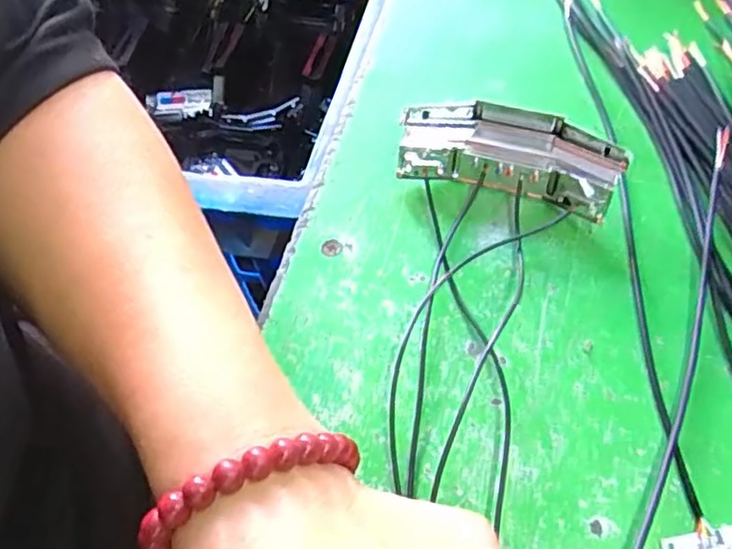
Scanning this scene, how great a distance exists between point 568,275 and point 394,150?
98 mm

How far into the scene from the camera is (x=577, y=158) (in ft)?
0.92

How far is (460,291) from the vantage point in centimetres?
26.9

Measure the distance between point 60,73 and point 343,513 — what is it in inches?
7.23

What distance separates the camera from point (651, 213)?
11.37 inches

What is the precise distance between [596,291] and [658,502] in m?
0.09

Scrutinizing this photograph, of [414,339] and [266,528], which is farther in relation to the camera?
[414,339]

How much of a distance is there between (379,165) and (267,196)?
67mm

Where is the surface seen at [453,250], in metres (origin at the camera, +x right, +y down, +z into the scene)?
(0.038, -0.011, 0.278)

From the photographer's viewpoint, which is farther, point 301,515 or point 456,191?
point 456,191

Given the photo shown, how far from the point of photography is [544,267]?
277mm

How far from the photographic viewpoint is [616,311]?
0.26 m

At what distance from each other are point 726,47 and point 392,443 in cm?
27.8

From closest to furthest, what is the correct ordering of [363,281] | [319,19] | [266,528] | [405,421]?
1. [266,528]
2. [405,421]
3. [363,281]
4. [319,19]

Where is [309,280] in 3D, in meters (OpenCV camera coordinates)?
(-0.025, 0.003, 0.279)

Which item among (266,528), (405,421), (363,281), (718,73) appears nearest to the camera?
(266,528)

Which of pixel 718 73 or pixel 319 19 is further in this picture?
pixel 319 19

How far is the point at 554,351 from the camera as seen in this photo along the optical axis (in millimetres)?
253

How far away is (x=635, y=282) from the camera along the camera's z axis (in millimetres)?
268

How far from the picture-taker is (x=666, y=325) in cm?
25.6

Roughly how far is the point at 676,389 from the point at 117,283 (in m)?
0.20

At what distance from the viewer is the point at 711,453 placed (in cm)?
22.6

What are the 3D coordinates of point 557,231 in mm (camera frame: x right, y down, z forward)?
(85, -19, 282)
